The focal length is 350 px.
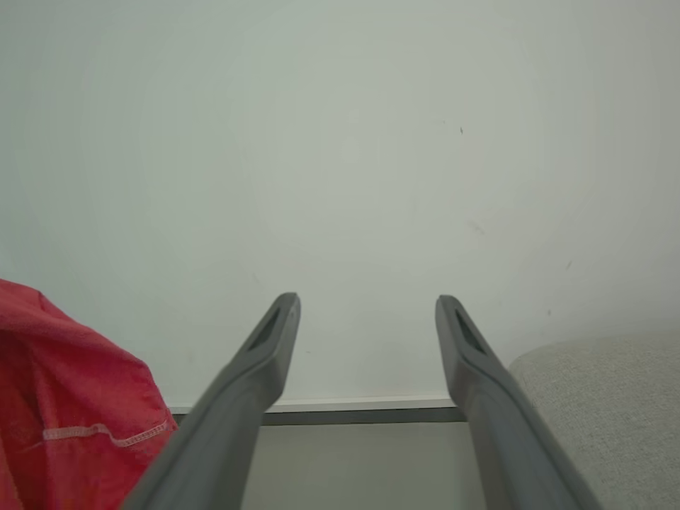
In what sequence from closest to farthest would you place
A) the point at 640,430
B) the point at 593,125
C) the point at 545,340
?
the point at 640,430 → the point at 593,125 → the point at 545,340

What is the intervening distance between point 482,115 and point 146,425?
581mm

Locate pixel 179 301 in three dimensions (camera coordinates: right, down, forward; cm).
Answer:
(-34.1, 10.0, 75.5)

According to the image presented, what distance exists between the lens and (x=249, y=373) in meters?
0.078

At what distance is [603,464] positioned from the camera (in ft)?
0.769

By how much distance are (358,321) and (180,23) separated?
594 millimetres

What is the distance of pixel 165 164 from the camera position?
2.199ft

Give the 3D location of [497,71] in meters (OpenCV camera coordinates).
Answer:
(0.238, -0.278, 0.519)

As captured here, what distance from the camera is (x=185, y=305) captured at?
29.74 inches

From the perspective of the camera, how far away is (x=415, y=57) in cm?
53.8

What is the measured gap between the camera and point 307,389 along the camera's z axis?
30.28 inches

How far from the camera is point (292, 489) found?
0.642 metres

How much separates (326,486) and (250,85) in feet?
2.419

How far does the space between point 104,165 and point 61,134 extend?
3.86 inches

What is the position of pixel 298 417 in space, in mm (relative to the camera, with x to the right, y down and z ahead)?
(-100, 384, 793)

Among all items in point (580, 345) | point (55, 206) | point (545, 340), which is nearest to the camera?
point (580, 345)

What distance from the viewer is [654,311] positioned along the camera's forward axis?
57.1 centimetres

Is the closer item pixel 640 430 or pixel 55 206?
pixel 640 430

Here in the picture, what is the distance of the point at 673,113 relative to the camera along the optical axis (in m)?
0.480

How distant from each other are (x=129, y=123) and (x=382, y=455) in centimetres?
79.9

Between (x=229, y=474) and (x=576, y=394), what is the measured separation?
36.2 cm

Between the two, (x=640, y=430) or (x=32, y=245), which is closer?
(x=640, y=430)

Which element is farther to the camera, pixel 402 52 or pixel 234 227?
pixel 234 227
